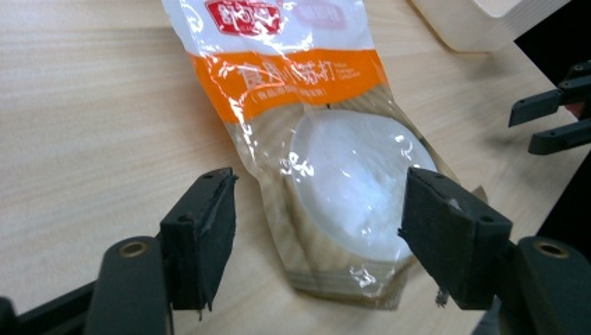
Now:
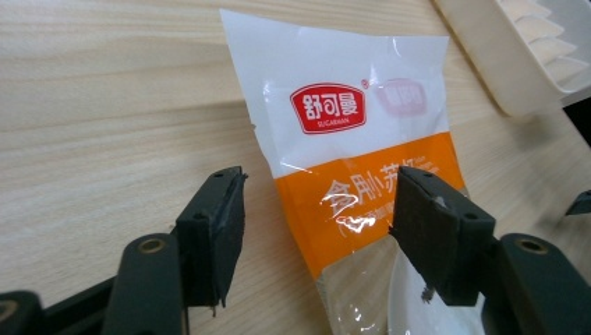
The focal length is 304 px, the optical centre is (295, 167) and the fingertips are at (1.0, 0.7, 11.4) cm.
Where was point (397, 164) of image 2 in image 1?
[314, 63]
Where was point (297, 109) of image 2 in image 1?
[212, 14]
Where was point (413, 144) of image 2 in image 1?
[332, 52]
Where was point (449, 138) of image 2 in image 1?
[375, 55]
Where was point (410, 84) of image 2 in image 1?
[326, 5]
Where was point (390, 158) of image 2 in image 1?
[307, 58]
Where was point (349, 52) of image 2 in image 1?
out of view
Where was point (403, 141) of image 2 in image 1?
[320, 48]
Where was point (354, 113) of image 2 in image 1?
[269, 22]
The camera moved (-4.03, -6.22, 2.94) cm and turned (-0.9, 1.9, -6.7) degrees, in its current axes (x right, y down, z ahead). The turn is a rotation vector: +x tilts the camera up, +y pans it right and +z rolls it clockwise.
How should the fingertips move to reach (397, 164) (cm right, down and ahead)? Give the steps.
Same point in image 1: (314, 63)
Lens distortion: small
With the camera's turn undone = (314, 63) rotated by (0.9, -1.9, 6.7) degrees = (316, 60)
Parallax in y = 60 − 164 = -104 px
Pixels from centre = 60 − 167 = -107 px
Depth = (focal length × move down − pixels from centre × move ahead) / parallax = (304 × (-6.22) − (-107) × 2.94) / (-104) = (-1890.88 − (-314.58)) / (-104) = -1576.3 / (-104) = 15.2 cm
Right of the camera = (x − centre x) × depth / focal length = (397 − 295) × 15.2 / 304 = 5.1 cm
Down from the camera = (y − centre y) × depth / focal length = (164 − 167) × 15.2 / 304 = -0.1 cm
Offset = (right, down, depth) − fingertips = (5.1, -0.1, 15.2) − (1.0, 0.7, 11.4) = (4.1, -0.8, 3.8) cm
Between the fingers? no
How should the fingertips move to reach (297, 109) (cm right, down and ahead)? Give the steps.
Same point in image 1: (212, 14)
Lens distortion: small
With the camera's turn undone = (212, 14) rotated by (0.9, -1.9, 6.7) degrees = (219, -3)
Parallax in y = -3 − 109 = -112 px
Pixels from centre = -3 − 167 = -170 px
Depth = (focal length × move down − pixels from centre × move ahead) / parallax = (304 × (-6.22) − (-170) × 2.94) / (-112) = (-1890.88 − (-499.8)) / (-112) = -1391.08 / (-112) = 12.4 cm
Right of the camera = (x − centre x) × depth / focal length = (297 − 295) × 12.4 / 304 = 0.1 cm
Down from the camera = (y − centre y) × depth / focal length = (109 − 167) × 12.4 / 304 = -2.4 cm
Offset = (right, down, depth) − fingertips = (0.1, -2.4, 12.4) − (1.0, 0.7, 11.4) = (-0.9, -3.1, 1.0) cm
Between the fingers? no
